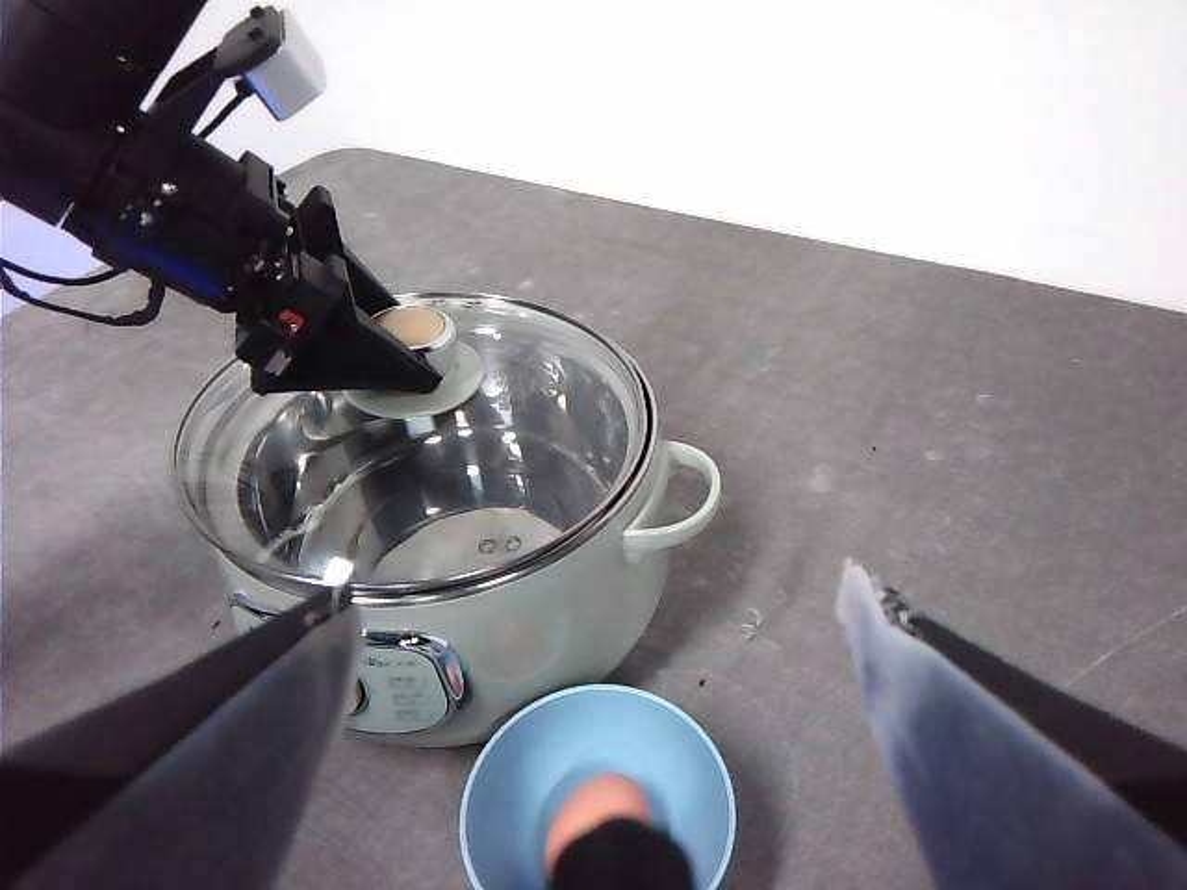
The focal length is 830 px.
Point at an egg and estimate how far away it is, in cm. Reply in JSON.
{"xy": [588, 805], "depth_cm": 38.3}
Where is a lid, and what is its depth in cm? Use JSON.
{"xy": [536, 416], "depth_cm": 51.1}
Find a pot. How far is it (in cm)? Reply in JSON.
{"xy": [555, 610], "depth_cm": 38.5}
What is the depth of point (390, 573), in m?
0.502
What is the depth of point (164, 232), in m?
0.330
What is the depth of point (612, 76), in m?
0.837
